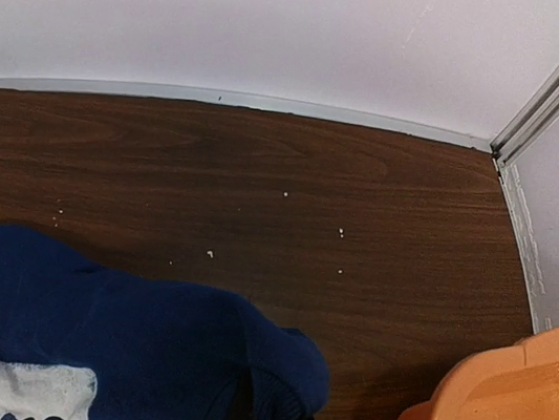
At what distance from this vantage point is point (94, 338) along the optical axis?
0.190 metres

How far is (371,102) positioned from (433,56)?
91 millimetres

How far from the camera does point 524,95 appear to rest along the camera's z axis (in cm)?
35.1

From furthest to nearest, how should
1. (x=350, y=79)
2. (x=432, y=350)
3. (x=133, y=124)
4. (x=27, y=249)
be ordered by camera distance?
(x=350, y=79) > (x=133, y=124) > (x=432, y=350) > (x=27, y=249)

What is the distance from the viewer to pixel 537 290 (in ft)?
1.173

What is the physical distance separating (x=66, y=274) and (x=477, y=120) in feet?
1.546

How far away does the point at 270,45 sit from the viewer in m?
0.325

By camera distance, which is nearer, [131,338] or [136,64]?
[131,338]

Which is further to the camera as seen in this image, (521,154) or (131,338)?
(521,154)

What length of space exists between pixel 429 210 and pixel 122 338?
0.295 meters

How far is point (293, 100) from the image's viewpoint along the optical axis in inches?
14.95

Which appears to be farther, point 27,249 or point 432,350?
point 432,350

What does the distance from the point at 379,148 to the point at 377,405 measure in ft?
0.820

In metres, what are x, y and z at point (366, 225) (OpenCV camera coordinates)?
(0.079, 0.014, 0.316)

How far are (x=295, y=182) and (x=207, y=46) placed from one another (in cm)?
16.3

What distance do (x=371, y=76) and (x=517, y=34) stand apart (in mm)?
171

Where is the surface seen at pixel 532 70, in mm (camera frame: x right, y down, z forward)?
(293, -157, 317)

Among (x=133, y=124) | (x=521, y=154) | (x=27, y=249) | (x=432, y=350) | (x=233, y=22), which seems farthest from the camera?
(x=521, y=154)

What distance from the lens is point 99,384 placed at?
183mm

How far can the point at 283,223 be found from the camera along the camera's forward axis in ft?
0.991

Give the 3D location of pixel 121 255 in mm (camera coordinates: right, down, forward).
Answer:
(-125, 37, 262)

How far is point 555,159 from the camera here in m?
0.348

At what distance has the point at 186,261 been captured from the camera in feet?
0.886
